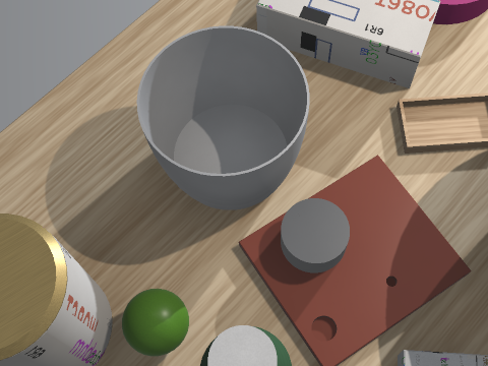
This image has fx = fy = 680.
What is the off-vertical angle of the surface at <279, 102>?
11 deg

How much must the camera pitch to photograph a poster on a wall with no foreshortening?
67 deg

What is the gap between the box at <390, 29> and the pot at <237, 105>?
4.8 cm

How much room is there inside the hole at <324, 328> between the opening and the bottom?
0.4 cm

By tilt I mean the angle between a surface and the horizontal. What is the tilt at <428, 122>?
0 deg

